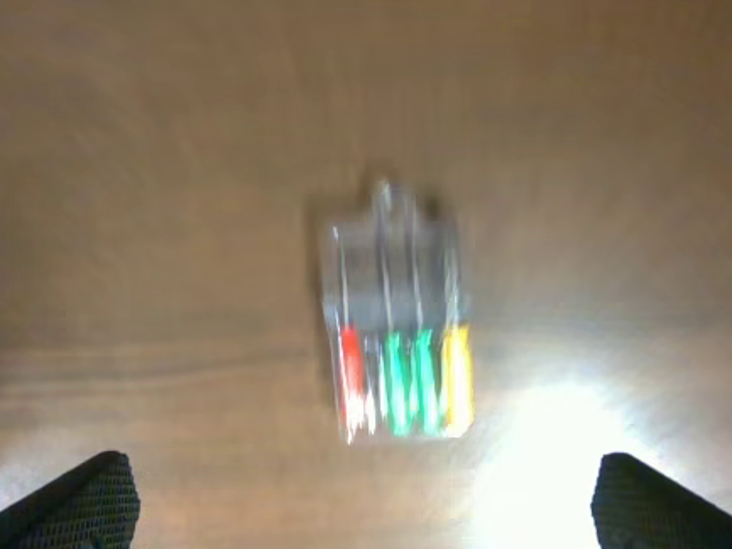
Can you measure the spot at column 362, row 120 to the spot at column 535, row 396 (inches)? 6.6 inches
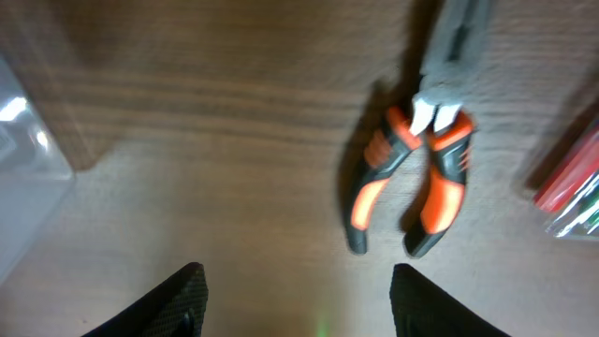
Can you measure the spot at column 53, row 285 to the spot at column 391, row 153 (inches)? 12.1 inches
